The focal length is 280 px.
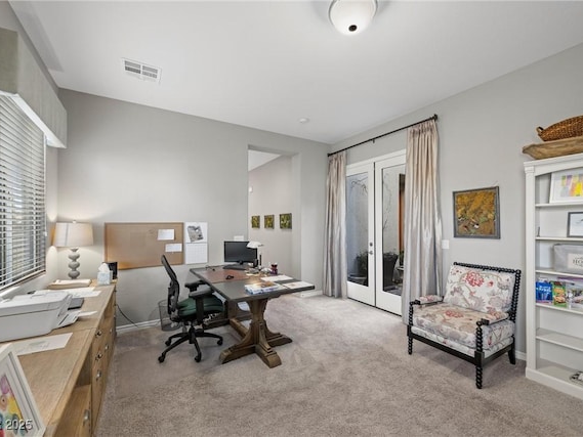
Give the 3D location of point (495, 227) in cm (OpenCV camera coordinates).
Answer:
(214, 10, 286)

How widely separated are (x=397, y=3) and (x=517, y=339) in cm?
320

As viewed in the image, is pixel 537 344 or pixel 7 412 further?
pixel 537 344

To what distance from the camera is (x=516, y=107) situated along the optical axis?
8.96 ft

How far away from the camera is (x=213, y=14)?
6.95ft

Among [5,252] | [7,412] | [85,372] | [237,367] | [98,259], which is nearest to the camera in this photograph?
[7,412]

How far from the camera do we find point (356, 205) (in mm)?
4814

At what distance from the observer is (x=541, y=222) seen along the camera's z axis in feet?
8.28

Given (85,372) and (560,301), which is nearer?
(85,372)

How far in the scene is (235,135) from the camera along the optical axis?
4.37 meters

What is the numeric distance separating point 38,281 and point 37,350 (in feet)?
5.27

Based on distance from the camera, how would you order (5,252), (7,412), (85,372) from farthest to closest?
(5,252), (85,372), (7,412)

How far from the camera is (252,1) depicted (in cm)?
197

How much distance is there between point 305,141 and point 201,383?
4.02 meters

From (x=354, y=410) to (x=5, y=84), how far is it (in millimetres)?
3135

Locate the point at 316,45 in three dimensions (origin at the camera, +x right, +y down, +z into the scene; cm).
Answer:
(22, -150, 243)

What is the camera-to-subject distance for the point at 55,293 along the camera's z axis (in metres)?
1.79

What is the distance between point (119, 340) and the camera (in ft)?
10.8

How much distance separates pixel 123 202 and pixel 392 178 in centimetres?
370

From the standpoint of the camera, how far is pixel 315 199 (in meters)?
5.22

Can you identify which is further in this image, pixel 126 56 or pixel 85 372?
pixel 126 56

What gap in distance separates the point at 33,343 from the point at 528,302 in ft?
11.4

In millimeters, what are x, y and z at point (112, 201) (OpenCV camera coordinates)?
(-2204, -216, 3553)
